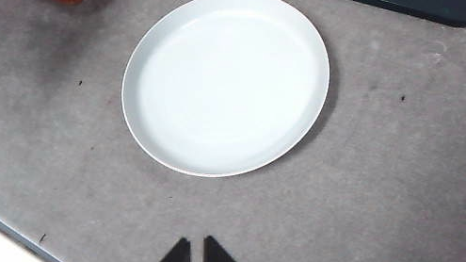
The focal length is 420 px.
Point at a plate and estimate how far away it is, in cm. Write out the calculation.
Position in the image: (226, 82)
Opposite edges: (123, 109), (328, 58)
Span in the image = sqrt((328 - 123)^2 + (109 - 58)^2) = 211 px
Actual span: about 18.6 cm
Depth = focal length * actual span / span in the image = 420 * 18.6 / 211 = 37.0 cm
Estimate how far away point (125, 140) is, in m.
0.396
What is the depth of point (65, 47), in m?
0.457
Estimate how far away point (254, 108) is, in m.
0.372
